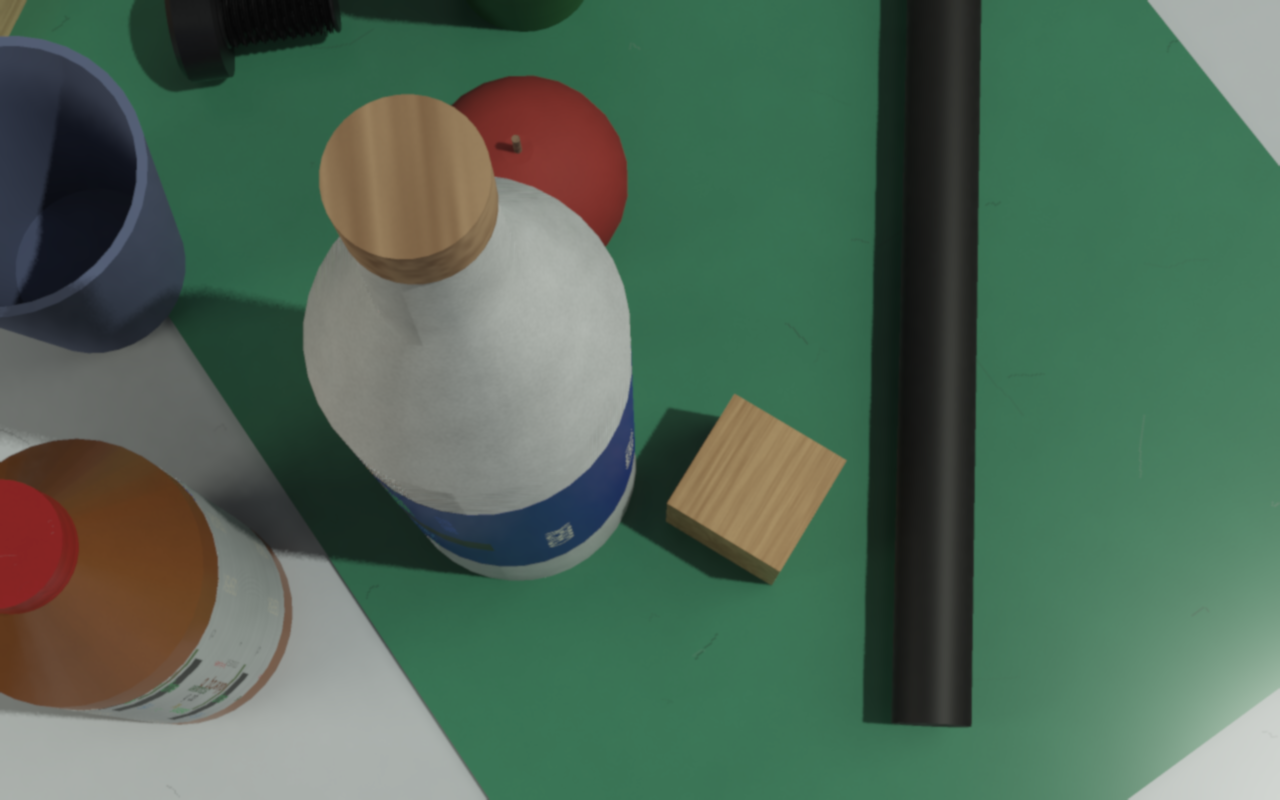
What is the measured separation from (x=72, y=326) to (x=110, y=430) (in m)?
0.07

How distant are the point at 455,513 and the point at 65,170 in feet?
0.77

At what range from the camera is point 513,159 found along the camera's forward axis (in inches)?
23.14

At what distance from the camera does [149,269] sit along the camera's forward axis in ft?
1.92

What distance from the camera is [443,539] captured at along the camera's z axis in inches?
21.66

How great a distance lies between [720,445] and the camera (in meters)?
0.59

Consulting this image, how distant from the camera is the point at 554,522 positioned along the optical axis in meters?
0.52

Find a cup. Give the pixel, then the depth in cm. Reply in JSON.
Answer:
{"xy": [79, 206], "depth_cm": 64.5}

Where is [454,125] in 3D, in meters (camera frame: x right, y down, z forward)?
(-0.032, -0.048, 0.338)

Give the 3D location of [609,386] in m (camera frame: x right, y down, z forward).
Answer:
(-0.007, -0.003, 0.442)

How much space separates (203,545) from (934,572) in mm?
226

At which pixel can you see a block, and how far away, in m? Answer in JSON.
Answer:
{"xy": [753, 489], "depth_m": 0.589}

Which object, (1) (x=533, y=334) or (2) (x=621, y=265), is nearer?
(1) (x=533, y=334)

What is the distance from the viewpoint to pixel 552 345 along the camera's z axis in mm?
415

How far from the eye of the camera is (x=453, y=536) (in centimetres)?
52.9

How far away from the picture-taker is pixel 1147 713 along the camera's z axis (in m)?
0.61

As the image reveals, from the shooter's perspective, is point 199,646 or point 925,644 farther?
point 925,644

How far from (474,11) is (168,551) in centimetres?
25.1

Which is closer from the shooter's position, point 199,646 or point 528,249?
point 528,249
